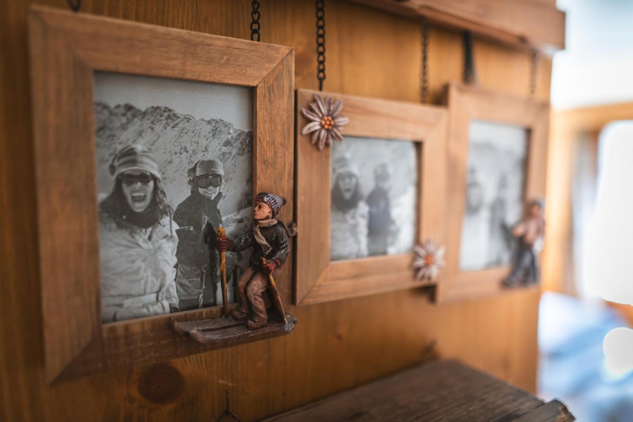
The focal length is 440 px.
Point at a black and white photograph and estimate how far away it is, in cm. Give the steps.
Position in the image: (170, 190)
Edge pixels: (160, 313), (178, 80)
Span in pixels = √((178 - 160)² + (313 - 80)²) = 234 px
True span ≈ 13.9 cm
Depth = focal length × true span / span in pixels = 440 × 13.9 / 234 = 26.1 cm
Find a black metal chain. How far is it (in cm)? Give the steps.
Position in the image: (424, 60)
Edge pixels: (424, 16), (424, 103)
Span in pixels = 103 - 16 = 87 px
True span ≈ 7.3 cm
Depth = focal length × true span / span in pixels = 440 × 7.3 / 87 = 36.9 cm
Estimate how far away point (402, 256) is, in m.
0.349
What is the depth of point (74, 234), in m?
0.235
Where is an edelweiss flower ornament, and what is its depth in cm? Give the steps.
Position in the image: (324, 121)
Edge pixels: (322, 150), (326, 98)
Span in pixels = √((326 - 322)² + (150 - 98)²) = 52 px
True span ≈ 3.5 cm
Depth = focal length × true span / span in pixels = 440 × 3.5 / 52 = 29.6 cm
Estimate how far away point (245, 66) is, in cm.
26.9
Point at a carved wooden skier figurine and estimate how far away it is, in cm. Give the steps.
Position in the image: (262, 248)
Edge pixels: (248, 326), (269, 193)
Span in pixels = √((269 - 248)² + (326 - 193)²) = 135 px
True span ≈ 8.3 cm
Depth = focal length × true span / span in pixels = 440 × 8.3 / 135 = 27.1 cm
